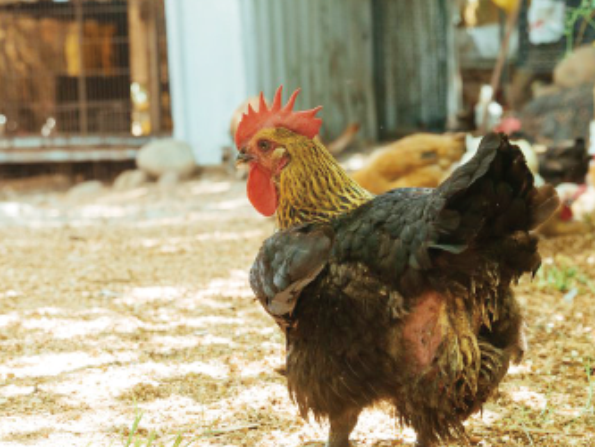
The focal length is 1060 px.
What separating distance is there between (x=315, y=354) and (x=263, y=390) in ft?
3.33

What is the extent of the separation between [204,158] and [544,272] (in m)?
7.71

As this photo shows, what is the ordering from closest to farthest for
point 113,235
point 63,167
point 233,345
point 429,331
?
point 429,331 < point 233,345 < point 113,235 < point 63,167

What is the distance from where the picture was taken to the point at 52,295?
241 inches

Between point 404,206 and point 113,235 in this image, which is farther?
point 113,235

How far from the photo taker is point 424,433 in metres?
3.20

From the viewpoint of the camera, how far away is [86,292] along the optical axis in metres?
6.20

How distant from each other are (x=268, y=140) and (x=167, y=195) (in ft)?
27.2

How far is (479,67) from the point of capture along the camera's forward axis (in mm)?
20206

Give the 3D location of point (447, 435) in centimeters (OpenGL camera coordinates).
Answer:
(46, -64, -325)

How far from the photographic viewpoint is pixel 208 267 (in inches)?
272

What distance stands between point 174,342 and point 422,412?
206 centimetres

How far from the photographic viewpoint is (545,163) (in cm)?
768

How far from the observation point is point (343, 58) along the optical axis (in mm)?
15680

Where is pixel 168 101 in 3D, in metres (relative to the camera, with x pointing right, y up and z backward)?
(-1.72, 1.66, -14.54)

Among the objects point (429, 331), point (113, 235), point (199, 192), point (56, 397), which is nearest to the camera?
point (429, 331)

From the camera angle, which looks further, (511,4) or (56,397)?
(511,4)

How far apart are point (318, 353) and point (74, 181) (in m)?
10.8

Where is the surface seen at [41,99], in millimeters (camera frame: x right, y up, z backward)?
(-3384, 1675, -14589)

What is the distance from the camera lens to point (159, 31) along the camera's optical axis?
13.9 meters

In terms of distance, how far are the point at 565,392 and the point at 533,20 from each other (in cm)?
1100

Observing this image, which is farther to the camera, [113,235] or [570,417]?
[113,235]

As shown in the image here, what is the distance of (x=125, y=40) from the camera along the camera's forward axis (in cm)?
1480
